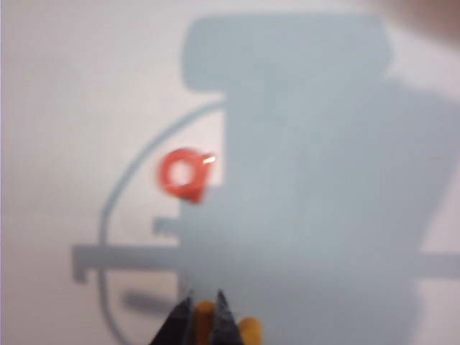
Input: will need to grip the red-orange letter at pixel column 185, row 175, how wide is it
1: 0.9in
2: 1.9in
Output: 1
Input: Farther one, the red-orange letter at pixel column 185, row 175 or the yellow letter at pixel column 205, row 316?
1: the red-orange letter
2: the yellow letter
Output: 1
